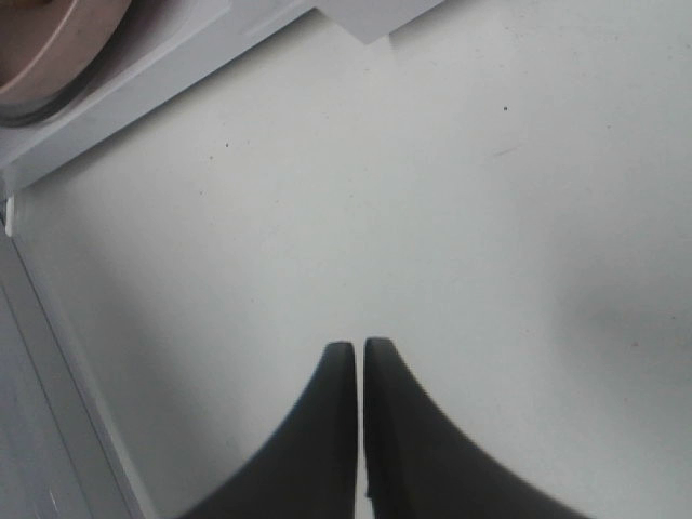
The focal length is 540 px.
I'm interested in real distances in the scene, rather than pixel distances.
What's the spatial distance between the spot at column 233, row 287 and the spot at column 631, row 504? A rough figure will do.
around 192 millimeters

The spot at column 345, row 482 further away than the spot at column 233, row 287? Write 1 for yes and 0 for no.
0

The spot at column 483, row 350 from the spot at column 551, row 50, distance? A rough figure will do.
around 119 millimeters

Distance between the spot at column 345, row 482 and the spot at column 530, row 47 please
A rough figure will do.
around 195 millimeters

Tell me the distance from the camera to the spot at column 631, row 504. A rough figure will do.
around 175 millimeters

Report the depth value at the spot at column 530, row 47. A rough figure will do.
around 215 millimeters

From this vantage point, how far off is the spot at column 483, row 350? A rough figure will do.
around 206 millimeters

how far away is the spot at column 551, row 50 from the camera in this shot
A rough figure will do.
around 211 millimeters

